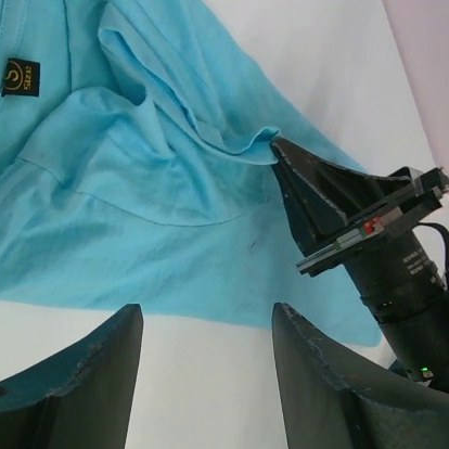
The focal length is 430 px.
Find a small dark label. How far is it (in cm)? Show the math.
Location: (20, 76)
Endpoints: (19, 95), (23, 59)
Apparent span = sqrt((23 - 19)^2 + (95 - 59)^2) = 36 px
True span ≈ 1.6 cm
Distance from the camera = focal length * true span / apparent span = 430 * 1.6 / 36 = 19.1 cm
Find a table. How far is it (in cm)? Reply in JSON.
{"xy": [204, 374], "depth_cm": 35.7}
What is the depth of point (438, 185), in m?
0.305
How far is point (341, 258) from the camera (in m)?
0.310
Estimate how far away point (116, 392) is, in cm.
11.1
